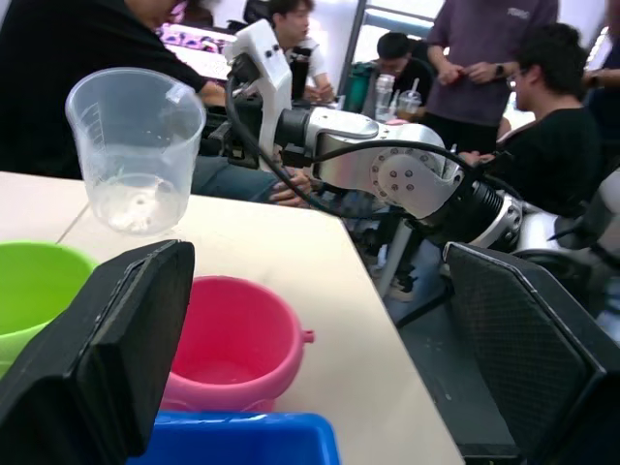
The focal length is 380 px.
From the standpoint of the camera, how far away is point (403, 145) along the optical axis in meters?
0.28

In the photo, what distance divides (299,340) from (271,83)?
0.19 m

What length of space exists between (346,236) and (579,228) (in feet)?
1.25

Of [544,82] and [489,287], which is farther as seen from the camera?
[544,82]

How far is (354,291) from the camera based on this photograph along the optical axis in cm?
50.5

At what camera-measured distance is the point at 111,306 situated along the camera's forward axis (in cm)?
6.1

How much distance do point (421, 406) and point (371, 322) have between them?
11.4 centimetres

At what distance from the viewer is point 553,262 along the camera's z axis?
11.51 inches

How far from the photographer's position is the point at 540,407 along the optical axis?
63mm

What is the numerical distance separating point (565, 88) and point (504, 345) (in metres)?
1.17

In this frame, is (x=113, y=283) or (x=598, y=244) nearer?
(x=113, y=283)

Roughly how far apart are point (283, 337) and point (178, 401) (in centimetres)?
8.8

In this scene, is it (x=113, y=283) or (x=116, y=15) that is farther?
(x=116, y=15)

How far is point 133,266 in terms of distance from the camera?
0.07 m

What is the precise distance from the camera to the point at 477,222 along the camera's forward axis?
1.050 ft

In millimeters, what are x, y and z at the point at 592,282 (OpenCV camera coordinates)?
(217, 37, 285)

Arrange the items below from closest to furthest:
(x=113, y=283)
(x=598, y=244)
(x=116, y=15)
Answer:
(x=113, y=283), (x=598, y=244), (x=116, y=15)

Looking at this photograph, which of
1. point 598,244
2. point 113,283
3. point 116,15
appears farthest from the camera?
point 116,15

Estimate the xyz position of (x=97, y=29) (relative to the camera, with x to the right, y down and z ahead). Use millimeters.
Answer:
(-472, -460, 846)

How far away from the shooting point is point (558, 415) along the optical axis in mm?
59

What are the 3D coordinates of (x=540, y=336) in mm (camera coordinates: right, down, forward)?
(39, 17, 63)

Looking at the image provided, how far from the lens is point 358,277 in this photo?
1.758 feet

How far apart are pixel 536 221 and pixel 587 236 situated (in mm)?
42
